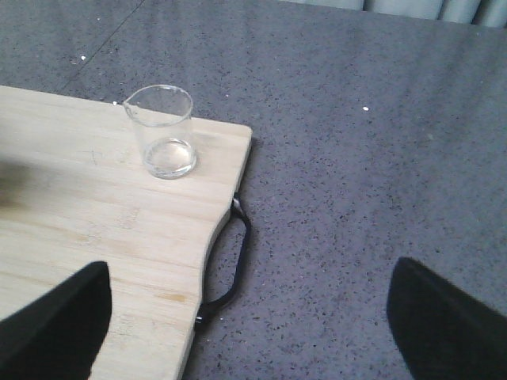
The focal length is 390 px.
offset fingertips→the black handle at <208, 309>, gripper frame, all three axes Left by 3.0 cm, down by 9.3 cm and forward by 10.6 cm
